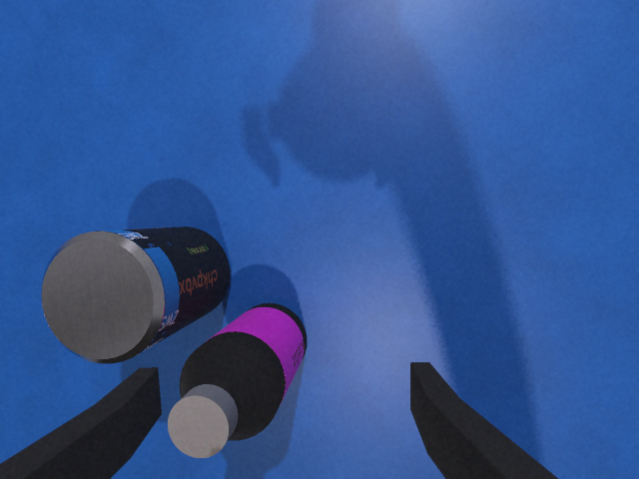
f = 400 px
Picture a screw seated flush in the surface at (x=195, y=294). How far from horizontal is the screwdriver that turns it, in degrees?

0

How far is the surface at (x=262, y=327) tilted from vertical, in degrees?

0

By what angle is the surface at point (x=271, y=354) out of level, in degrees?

89

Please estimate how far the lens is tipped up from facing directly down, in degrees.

8

